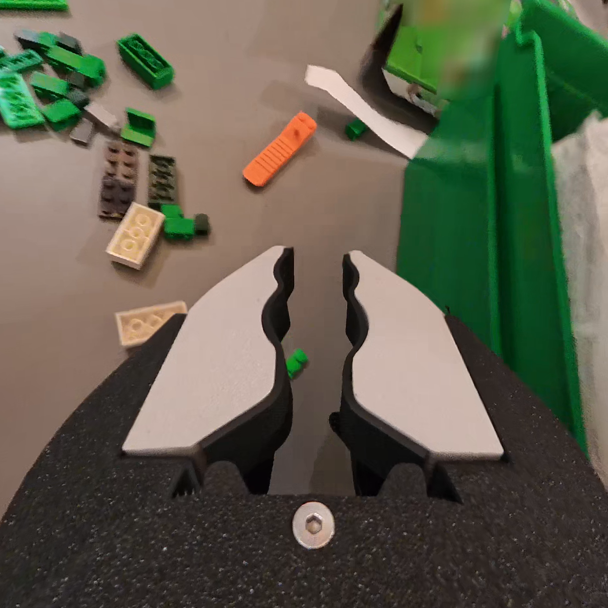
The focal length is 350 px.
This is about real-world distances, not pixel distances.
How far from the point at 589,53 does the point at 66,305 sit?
1.029 ft

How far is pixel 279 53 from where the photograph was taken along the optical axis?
270 mm

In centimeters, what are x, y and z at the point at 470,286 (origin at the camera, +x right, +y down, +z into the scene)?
(7.7, -0.9, 15.9)

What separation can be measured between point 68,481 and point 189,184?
19.1 centimetres

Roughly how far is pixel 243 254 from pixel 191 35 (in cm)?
17.2

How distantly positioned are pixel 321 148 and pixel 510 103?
0.435 ft

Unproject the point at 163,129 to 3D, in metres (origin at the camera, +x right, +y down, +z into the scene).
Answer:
(-0.089, -0.112, 0.222)

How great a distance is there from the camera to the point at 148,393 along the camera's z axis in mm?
75

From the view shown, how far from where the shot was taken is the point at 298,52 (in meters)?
0.278

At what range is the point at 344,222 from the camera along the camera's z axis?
251 mm

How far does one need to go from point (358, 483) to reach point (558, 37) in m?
0.270

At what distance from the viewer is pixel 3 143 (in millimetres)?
189

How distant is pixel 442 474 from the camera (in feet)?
0.205

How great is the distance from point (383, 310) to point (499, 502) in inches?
1.93

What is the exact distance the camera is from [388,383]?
76 millimetres

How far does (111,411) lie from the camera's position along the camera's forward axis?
72mm

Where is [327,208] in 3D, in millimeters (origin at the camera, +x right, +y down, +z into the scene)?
(17, -69, 248)

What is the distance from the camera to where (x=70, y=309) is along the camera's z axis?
18.1 centimetres
